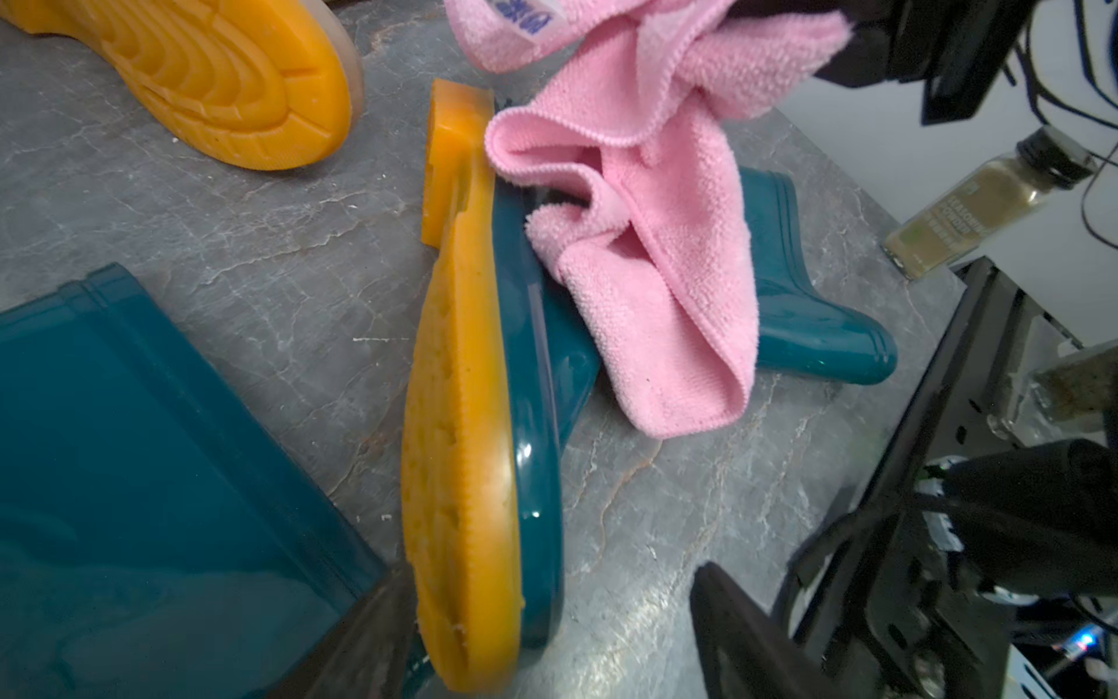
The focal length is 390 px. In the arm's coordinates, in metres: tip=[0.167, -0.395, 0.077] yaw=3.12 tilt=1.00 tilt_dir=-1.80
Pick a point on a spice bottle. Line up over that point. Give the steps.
Spice bottle: pixel (979, 206)
Where the gripper would land: (555, 574)
Gap right in the picture ≈ 0.327 m
Gap up in the picture ≈ 0.225 m
Picture right, in the arm's axes = (cos(yaw), sin(yaw)) = (cos(3.12), sin(3.12)) = (-1.000, 0.022)
Picture up, in the arm's axes = (-sin(yaw), cos(yaw)) = (-0.022, -1.000)
Move = gap right × picture right + gap up × picture up = 0.327 × (-1.000, 0.022) + 0.225 × (-0.022, -1.000) = (-0.332, -0.218) m
Goal = tip + move = (0.167, -0.395) + (-0.332, -0.218) = (-0.165, -0.613) m
Distance to move = √((-0.332)² + (-0.218)²) = 0.397 m
Lined up before the move (within 0.02 m)? 0.397 ≥ 0.02, so no
